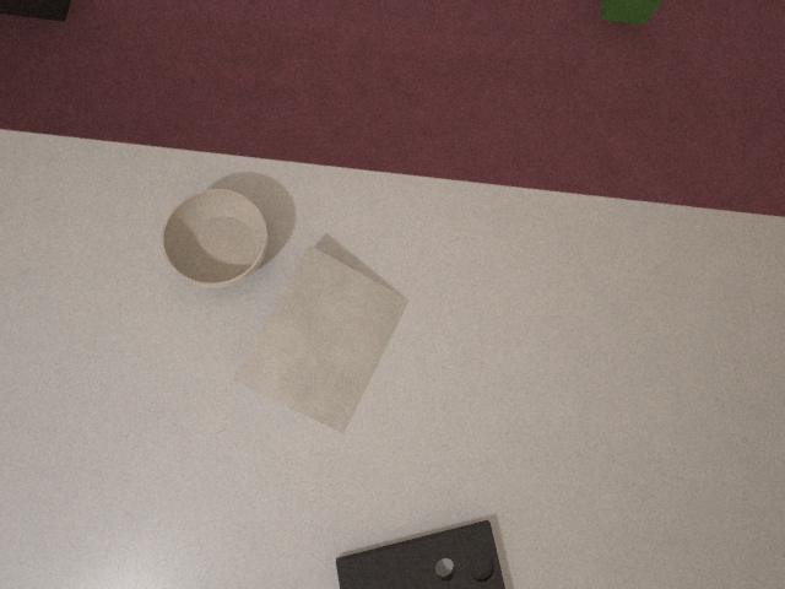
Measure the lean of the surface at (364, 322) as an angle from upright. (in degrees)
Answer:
79
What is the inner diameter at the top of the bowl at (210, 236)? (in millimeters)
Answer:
85
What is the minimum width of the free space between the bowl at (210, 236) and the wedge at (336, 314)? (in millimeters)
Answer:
29
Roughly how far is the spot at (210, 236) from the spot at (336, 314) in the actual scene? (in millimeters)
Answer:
141
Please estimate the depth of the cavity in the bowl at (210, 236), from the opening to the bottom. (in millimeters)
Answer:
27
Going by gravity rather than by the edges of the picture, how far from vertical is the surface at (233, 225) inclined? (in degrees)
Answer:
89
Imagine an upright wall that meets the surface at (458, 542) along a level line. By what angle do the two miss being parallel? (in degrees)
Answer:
90
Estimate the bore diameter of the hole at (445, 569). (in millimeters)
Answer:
17
